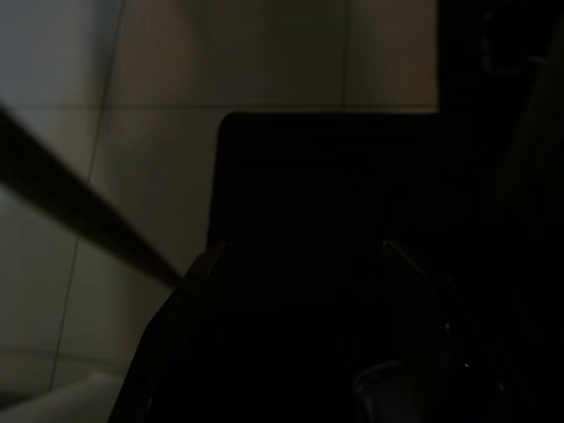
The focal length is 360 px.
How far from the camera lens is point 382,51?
0.81m

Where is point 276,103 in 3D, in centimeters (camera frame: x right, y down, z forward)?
(-1.4, -24.6, 82.2)

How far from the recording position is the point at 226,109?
83.8cm

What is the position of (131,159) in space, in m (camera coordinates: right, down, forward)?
(-0.361, -0.125, 0.863)

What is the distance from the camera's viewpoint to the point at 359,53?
2.688 feet

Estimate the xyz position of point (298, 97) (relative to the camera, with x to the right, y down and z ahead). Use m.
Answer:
(0.036, -0.259, 0.817)

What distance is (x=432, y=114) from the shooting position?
29.26 inches

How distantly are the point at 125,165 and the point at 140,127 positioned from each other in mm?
101

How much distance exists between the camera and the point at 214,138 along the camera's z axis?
83.1 cm

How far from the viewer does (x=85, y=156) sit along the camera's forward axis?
35.06 inches

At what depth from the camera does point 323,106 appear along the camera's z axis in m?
0.80

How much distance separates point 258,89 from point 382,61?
11.34 inches

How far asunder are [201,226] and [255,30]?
0.50 meters

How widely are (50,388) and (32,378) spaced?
5.3 centimetres

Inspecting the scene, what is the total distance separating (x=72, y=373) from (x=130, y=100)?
0.65m

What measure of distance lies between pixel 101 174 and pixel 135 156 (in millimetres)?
94

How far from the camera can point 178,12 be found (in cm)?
94.0

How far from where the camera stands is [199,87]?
865 millimetres
